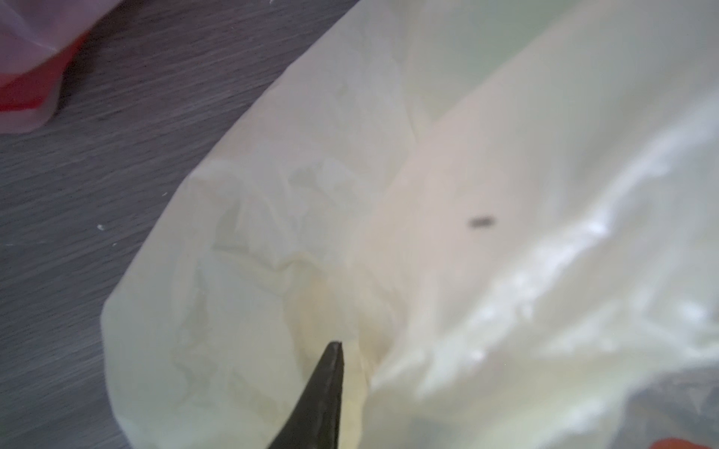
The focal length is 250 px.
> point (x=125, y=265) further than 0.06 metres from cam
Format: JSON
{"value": true}
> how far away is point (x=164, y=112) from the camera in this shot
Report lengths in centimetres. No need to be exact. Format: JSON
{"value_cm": 13}
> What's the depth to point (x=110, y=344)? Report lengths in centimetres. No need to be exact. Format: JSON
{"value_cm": 14}
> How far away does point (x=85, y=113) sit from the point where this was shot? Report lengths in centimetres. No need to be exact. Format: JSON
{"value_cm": 13}
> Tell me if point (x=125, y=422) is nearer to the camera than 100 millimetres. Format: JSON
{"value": false}
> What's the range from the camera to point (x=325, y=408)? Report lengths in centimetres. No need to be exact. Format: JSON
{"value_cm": 7}
